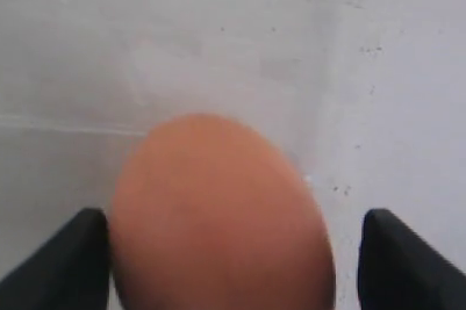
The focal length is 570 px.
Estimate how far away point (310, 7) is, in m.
0.143
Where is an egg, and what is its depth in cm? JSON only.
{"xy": [223, 256], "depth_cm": 9.6}
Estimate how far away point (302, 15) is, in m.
0.142
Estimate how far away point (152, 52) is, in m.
0.134
